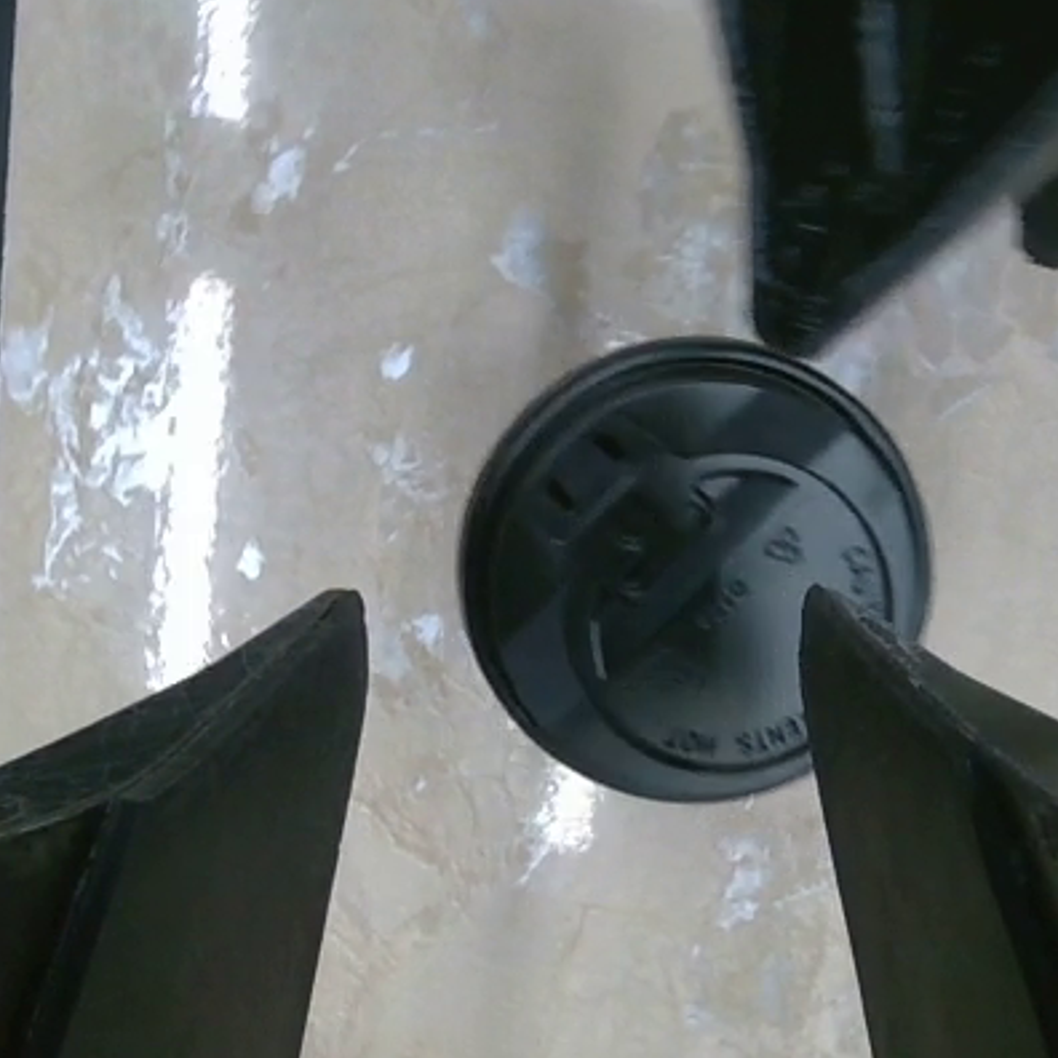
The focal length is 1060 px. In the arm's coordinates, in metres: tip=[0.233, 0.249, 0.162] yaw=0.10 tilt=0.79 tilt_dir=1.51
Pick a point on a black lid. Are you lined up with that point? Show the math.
Black lid: pixel (658, 516)
Spot straight below the gripper: (553, 568)
Offset right in the picture ~ 0.019 m
Offset up in the picture ~ 0.009 m
Picture right, in the arm's axes = (cos(yaw), sin(yaw)) = (cos(0.10), sin(0.10)) = (0.995, 0.100)
Picture up, in the arm's axes = (-sin(yaw), cos(yaw)) = (-0.100, 0.995)
Move = offset right * picture right + offset up * picture up = 0.019 * (0.995, 0.100) + 0.009 * (-0.100, 0.995) = (0.018, 0.011) m
New position = tip + move = (0.233, 0.249) + (0.018, 0.011) = (0.251, 0.260) m
Distance to move = sqrt(0.018**2 + 0.011**2) = 0.021 m
Lined up (within 0.02 m)? 0.021 >= 0.02, so no
